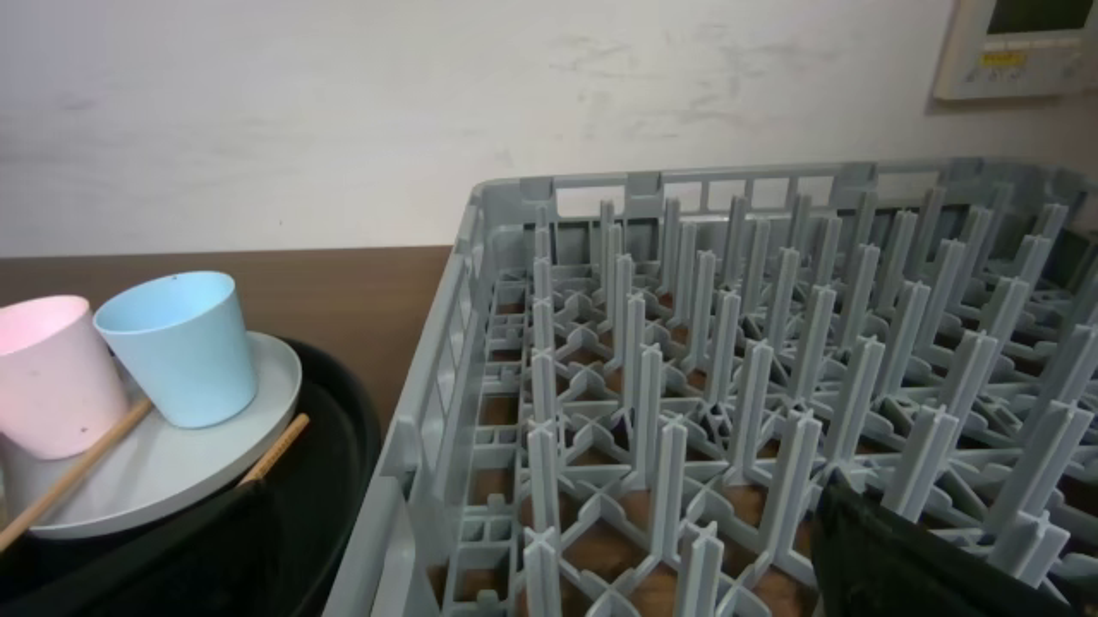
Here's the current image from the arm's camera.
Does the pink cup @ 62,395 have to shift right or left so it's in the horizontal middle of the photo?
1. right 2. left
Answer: 1
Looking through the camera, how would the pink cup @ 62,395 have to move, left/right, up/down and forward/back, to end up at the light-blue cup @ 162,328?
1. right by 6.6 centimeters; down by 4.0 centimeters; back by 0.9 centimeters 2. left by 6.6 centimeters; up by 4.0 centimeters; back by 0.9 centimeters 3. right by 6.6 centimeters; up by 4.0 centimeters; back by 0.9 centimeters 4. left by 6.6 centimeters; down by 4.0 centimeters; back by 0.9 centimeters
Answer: 3
